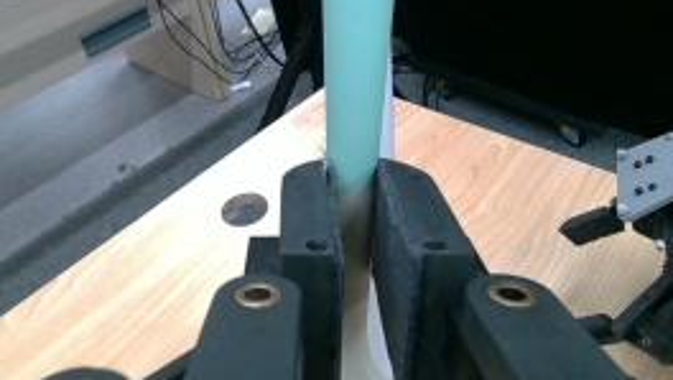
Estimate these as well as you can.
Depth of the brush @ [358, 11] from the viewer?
0.081 meters
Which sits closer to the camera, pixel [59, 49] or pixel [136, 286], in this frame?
pixel [136, 286]
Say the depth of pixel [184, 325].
0.470 meters
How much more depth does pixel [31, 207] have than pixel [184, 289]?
1.055 meters
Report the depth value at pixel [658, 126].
1.435 meters
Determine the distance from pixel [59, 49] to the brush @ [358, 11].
1.548 meters
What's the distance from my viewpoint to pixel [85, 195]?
1.574 meters
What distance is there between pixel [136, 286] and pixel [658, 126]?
1.380 meters
